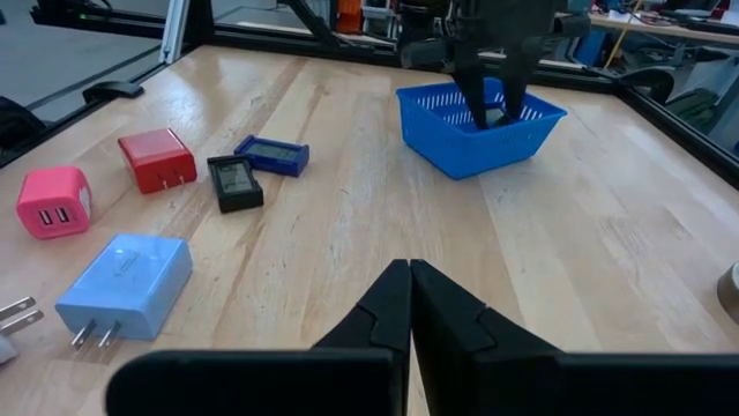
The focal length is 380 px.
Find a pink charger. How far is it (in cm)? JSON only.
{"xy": [54, 198], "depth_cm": 24.0}
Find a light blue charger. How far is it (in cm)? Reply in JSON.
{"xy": [117, 304], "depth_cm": 18.7}
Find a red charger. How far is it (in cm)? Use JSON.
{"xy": [157, 155], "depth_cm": 30.1}
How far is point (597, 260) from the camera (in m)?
0.297
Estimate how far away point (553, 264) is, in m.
0.287
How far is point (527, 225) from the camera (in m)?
0.323
